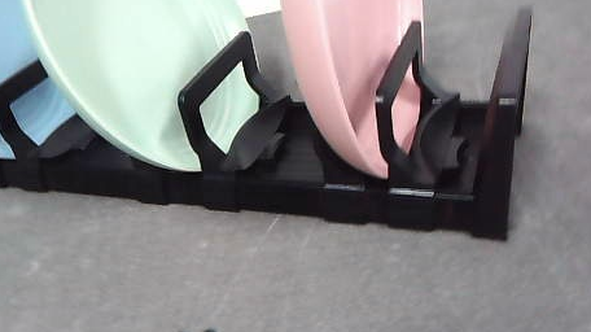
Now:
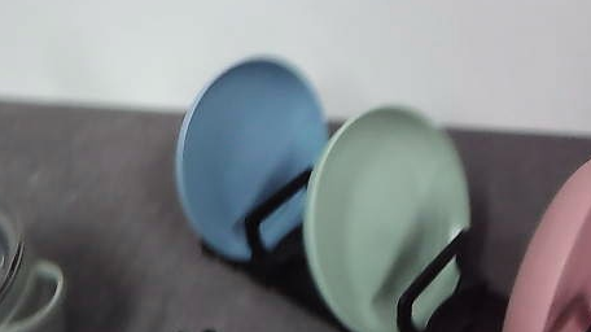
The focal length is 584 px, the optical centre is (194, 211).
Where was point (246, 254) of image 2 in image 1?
[8, 152]
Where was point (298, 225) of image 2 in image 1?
[72, 116]
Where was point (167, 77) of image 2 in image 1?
out of view
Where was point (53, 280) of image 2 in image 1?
out of view
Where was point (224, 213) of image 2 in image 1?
out of view
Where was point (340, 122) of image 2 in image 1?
hidden
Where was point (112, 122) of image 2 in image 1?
out of view
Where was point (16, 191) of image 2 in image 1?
out of view
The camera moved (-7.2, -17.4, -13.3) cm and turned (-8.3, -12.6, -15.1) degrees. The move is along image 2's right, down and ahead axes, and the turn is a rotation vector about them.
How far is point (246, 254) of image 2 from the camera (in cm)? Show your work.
Match in image 1: (8, 152)
Lens distortion: small
With the camera's turn undone = (8, 152) rotated by (8.3, 12.6, 15.1) degrees = (170, 40)
Parallax in y = 40 - 254 = -214 px
Pixels from centre = 40 - 211 = -171 px
Depth = (focal length · move down - pixels from centre · move ahead) / parallax = (584 · (-17.4) - (-171) · (-13.3)) / (-214) = (-10161.6 - 2274.3) / (-214) = -12435.9 / (-214) = 58.1 cm
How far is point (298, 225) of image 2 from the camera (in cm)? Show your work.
Match in image 1: (72, 116)
Lens distortion: small
With the camera's turn undone = (72, 116) rotated by (8.3, 12.6, 15.1) degrees = (240, 17)
Parallax in y = 17 - 225 = -208 px
Pixels from centre = 17 - 211 = -194 px
Depth = (focal length · move down - pixels from centre · move ahead) / parallax = (584 · (-17.4) - (-194) · (-13.3)) / (-208) = (-10161.6 - 2580.2) / (-208) = -12741.8 / (-208) = 61.3 cm
